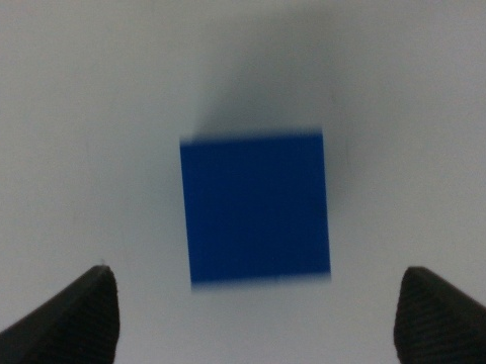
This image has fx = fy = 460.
**Question:** Up or down relative to the camera picture to get the arm pointing at the blue cube?
**Answer:** Up.

